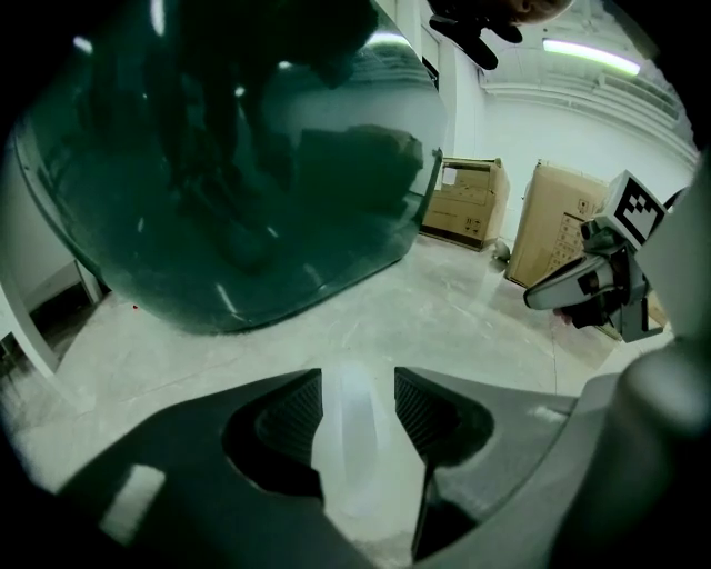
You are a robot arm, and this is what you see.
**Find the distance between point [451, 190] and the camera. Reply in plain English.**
Point [451, 190] lies at roughly 85.2 centimeters from the camera.

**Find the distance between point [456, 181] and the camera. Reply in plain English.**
Point [456, 181] lies at roughly 80.9 centimeters from the camera.

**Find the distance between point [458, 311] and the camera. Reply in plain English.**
Point [458, 311] lies at roughly 33.7 centimeters from the camera.

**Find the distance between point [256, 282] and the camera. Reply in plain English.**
Point [256, 282] lies at roughly 20.3 centimeters from the camera.

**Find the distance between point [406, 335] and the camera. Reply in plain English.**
Point [406, 335] lies at roughly 27.3 centimeters from the camera.

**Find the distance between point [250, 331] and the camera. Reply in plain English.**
Point [250, 331] lies at roughly 25.0 centimeters from the camera.

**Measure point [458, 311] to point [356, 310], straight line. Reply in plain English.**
Point [356, 310] lies at a distance from point [458, 311] of about 22.7 centimeters.

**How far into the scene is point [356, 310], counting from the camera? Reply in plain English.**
The camera sees point [356, 310] at a depth of 32.5 centimeters.

